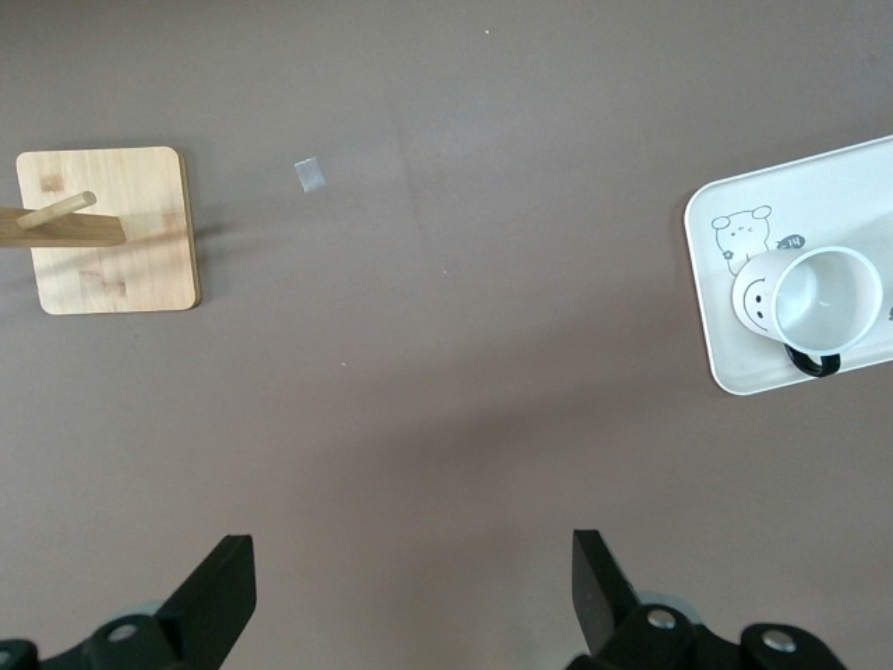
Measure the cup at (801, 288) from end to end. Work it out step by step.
Real size ~ 11.3 cm
Edges: (759, 254), (862, 337)
Apparent size = sqrt((862 - 759)**2 + (337 - 254)**2) = 132 px
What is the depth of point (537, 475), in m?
0.582
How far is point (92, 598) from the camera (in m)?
0.617
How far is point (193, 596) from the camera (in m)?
0.117
